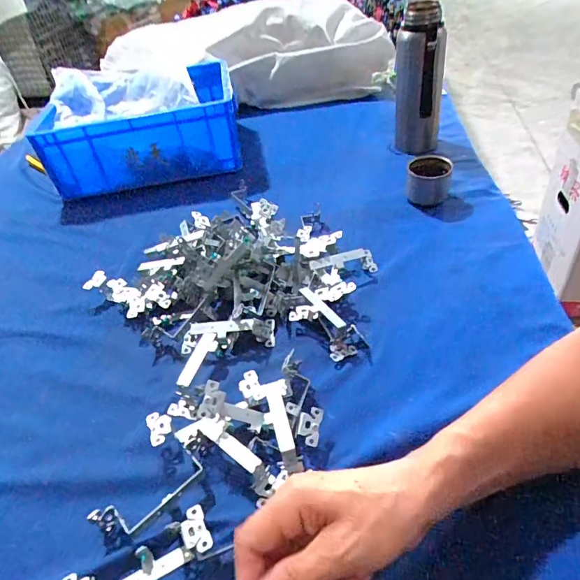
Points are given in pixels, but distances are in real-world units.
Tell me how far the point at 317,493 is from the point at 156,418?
183 millimetres

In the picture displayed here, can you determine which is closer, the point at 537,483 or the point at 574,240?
the point at 537,483

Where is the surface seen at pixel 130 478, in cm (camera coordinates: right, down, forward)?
(-14.1, 16.6, 38.4)

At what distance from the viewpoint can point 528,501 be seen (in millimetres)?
330

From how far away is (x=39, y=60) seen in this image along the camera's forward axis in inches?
90.82

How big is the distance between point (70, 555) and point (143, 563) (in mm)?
60

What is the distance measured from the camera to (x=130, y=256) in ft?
1.898

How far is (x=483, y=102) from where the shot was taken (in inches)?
80.98

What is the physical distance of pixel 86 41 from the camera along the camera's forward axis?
2.242 meters

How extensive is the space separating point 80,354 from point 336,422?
0.968 ft

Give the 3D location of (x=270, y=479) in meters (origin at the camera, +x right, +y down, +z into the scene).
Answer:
(-0.017, 0.161, 0.369)

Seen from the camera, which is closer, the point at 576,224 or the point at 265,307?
the point at 265,307

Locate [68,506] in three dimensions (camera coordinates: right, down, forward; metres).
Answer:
(-0.189, 0.185, 0.371)

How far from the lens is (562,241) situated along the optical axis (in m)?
1.096

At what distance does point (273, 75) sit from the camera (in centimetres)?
87.1

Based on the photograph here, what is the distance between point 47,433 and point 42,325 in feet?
0.507

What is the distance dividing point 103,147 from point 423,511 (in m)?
0.659

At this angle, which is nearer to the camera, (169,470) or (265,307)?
(169,470)

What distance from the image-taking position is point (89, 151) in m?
0.680

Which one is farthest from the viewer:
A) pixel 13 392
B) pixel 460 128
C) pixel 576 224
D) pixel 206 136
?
pixel 576 224

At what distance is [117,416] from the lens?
42.7cm

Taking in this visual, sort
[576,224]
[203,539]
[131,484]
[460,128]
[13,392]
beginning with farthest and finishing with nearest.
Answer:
1. [576,224]
2. [460,128]
3. [13,392]
4. [131,484]
5. [203,539]

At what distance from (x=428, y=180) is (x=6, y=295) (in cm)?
59.1
